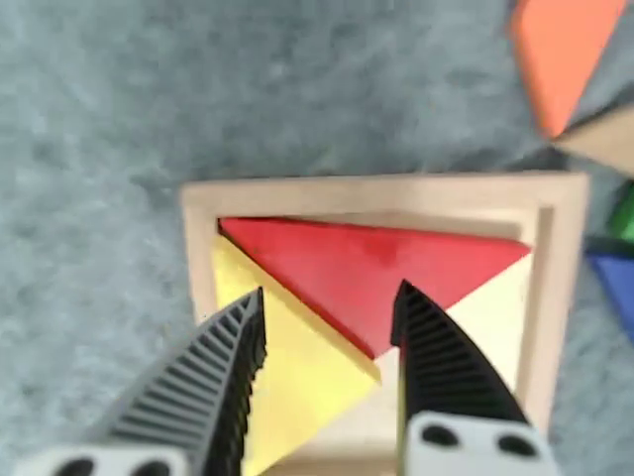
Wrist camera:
Prompt: How far off is the yellow triangle at (298, 372) from whoever took this picture? Round it. Spell it out.
Response: sixteen centimetres

Prompt: How far off is the red triangle at (376, 262) from whoever took this picture? Round it. Spell it out.
Response: fifteen centimetres

Prompt: How far off is the square wooden tray at (386, 191) from whoever took this picture? Round it. Spell it out.
Response: fourteen centimetres

Prompt: How far off is the spot at pixel (232, 131) from whoever took this picture? Round it. Spell it out.
Response: fourteen centimetres

